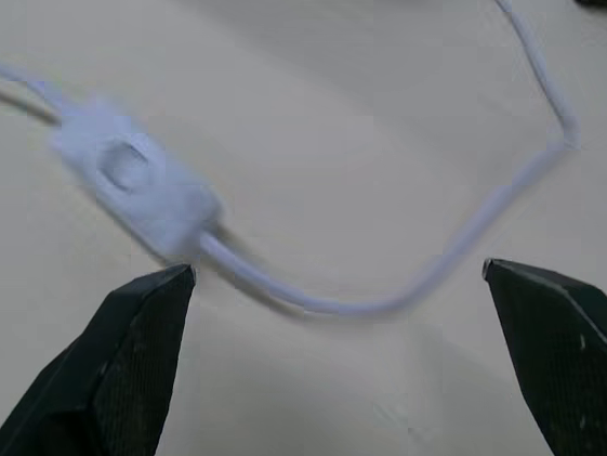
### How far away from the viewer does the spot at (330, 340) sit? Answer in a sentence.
The spot at (330, 340) has a depth from the camera of 146 mm.

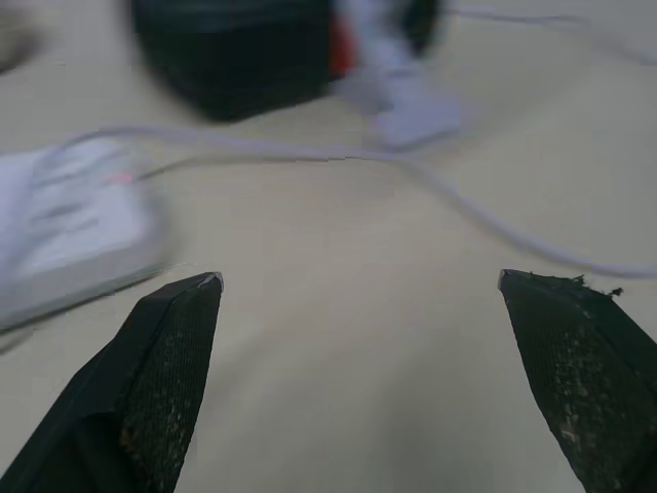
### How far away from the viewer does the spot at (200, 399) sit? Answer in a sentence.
The spot at (200, 399) has a depth from the camera of 85 mm.

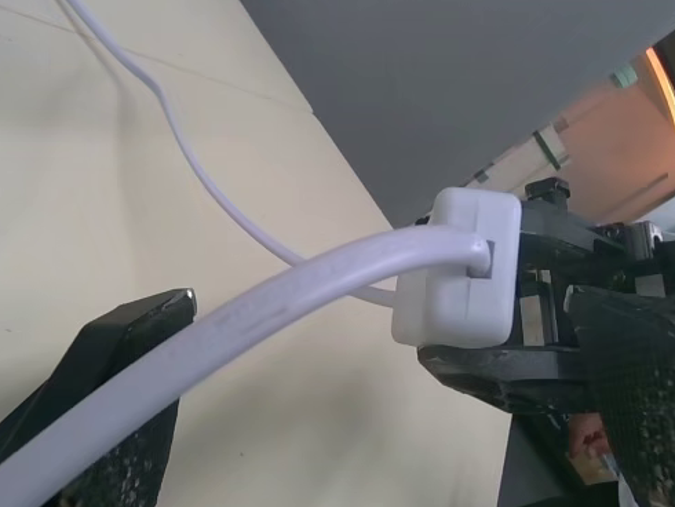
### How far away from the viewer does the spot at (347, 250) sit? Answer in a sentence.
The spot at (347, 250) has a depth from the camera of 64 mm.

